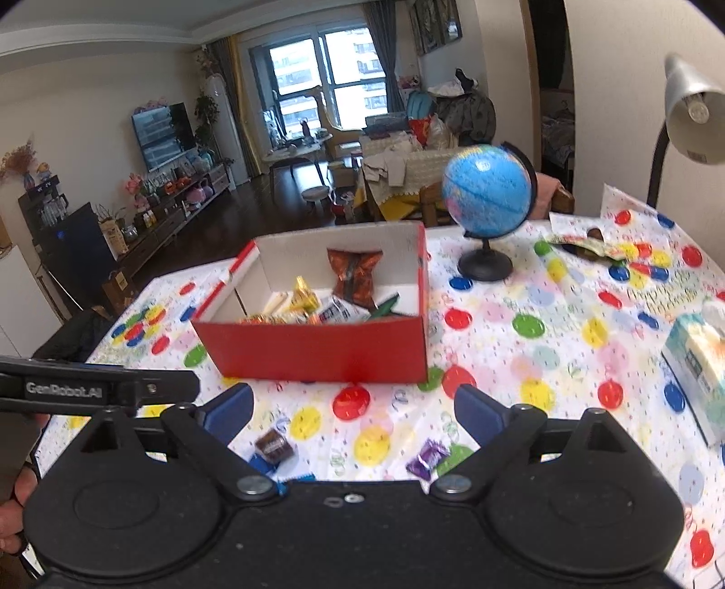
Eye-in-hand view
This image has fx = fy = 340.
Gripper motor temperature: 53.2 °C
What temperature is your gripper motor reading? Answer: 53.2 °C
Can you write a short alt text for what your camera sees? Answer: A robot gripper reaches over a colourful table with small wrapped items and an open red and white box in a living room.
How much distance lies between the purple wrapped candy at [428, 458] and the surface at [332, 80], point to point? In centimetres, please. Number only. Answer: 516.9
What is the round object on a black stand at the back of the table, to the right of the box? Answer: A globe
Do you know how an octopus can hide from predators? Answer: An octopus can change the colour and texture of its skin to blend in with its surroundings.
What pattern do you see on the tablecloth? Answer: Multicoloured dots
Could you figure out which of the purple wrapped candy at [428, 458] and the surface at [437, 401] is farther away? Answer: surface at [437, 401]
